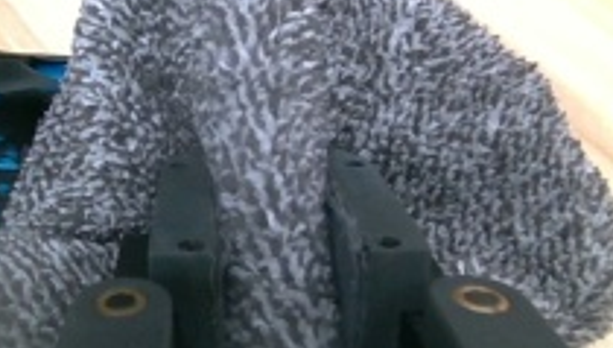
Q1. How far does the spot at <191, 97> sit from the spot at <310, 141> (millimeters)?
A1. 18mm

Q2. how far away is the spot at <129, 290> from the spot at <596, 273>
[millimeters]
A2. 69mm

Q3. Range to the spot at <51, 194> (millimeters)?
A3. 85mm

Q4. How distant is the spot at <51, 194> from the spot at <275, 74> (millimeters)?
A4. 35mm

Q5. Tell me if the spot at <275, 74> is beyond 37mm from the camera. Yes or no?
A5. yes

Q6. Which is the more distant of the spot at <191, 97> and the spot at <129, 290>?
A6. the spot at <191, 97>

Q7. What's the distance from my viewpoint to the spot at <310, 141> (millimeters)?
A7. 84mm

